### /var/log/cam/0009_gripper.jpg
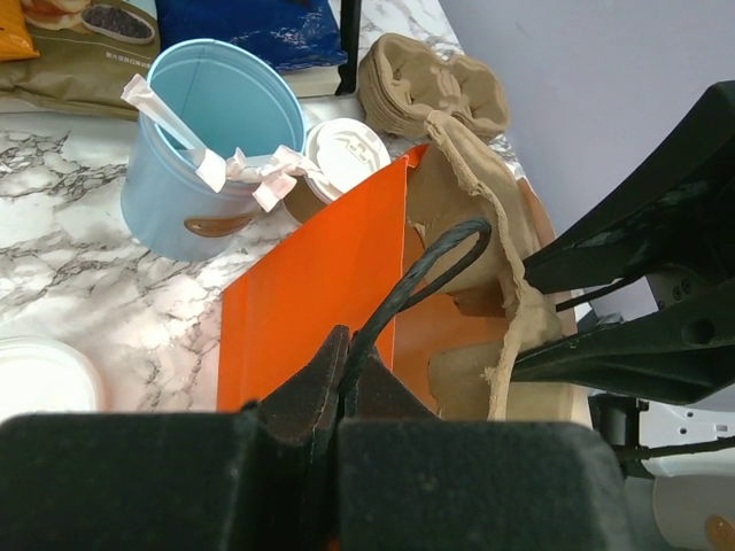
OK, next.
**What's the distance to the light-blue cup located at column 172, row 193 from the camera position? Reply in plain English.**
Its depth is about 12 inches.

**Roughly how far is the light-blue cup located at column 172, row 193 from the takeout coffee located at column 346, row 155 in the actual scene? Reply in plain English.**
approx 6 inches

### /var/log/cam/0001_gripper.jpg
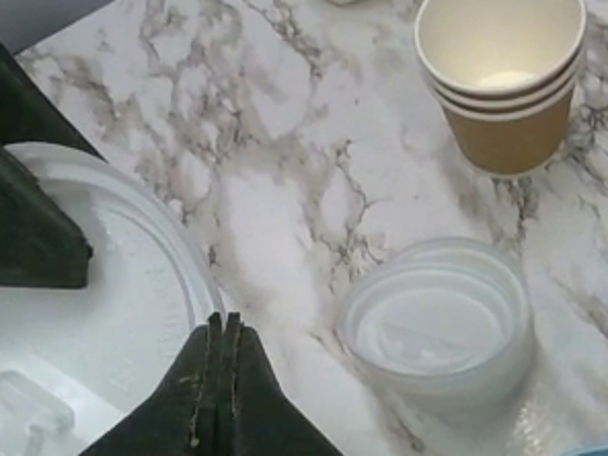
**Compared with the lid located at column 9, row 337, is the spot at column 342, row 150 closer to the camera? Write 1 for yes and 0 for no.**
0

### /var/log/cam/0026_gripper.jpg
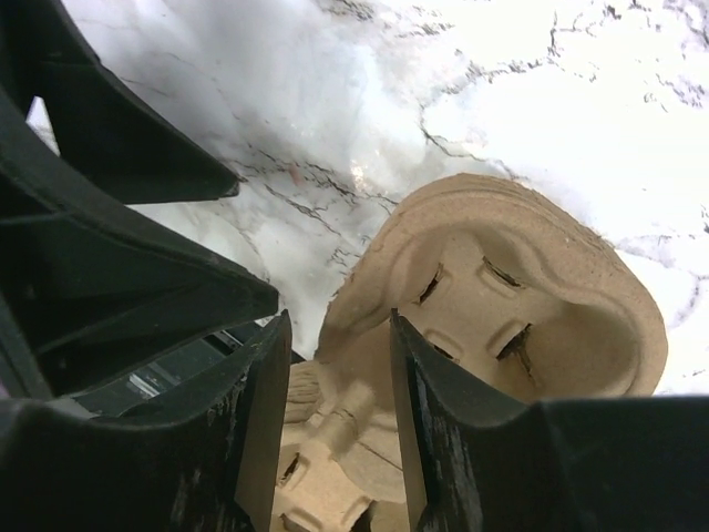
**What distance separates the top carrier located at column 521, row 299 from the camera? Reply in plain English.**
Looks like 7 inches.

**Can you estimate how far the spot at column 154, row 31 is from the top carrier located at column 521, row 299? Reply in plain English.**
~8 inches

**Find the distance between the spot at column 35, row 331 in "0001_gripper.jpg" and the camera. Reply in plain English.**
Approximately 7 inches.

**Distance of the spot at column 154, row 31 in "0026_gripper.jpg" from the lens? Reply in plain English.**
Estimated at 8 inches.

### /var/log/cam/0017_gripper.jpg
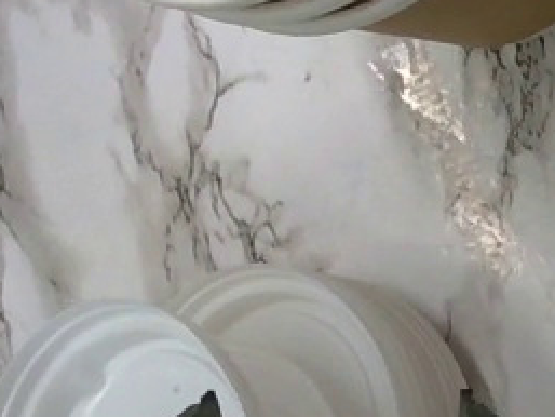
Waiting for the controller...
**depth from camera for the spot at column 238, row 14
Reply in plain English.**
Its depth is about 5 inches.

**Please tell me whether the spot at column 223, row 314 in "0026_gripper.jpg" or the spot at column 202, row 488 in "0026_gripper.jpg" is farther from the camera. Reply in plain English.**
The spot at column 223, row 314 in "0026_gripper.jpg" sits farther back.

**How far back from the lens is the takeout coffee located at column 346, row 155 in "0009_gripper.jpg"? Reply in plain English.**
Its depth is about 16 inches.

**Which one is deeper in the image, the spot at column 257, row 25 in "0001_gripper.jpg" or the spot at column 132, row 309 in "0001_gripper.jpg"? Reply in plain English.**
The spot at column 257, row 25 in "0001_gripper.jpg" is further away.

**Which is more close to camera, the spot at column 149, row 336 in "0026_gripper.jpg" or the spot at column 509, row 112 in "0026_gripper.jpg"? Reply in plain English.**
I'd say the spot at column 149, row 336 in "0026_gripper.jpg".

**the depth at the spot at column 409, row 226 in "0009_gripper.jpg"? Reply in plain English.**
The spot at column 409, row 226 in "0009_gripper.jpg" sits about 9 inches away.

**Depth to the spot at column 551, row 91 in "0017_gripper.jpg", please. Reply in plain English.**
Depth: 9 inches.

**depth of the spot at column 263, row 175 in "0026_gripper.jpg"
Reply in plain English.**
Roughly 9 inches from the viewpoint.

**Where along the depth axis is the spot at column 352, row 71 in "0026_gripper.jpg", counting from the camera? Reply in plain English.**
Depth: 8 inches.

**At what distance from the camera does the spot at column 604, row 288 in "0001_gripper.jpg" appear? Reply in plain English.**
Approximately 19 inches.

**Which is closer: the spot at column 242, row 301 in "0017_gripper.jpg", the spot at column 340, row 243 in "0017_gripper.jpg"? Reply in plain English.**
That's the spot at column 242, row 301 in "0017_gripper.jpg".

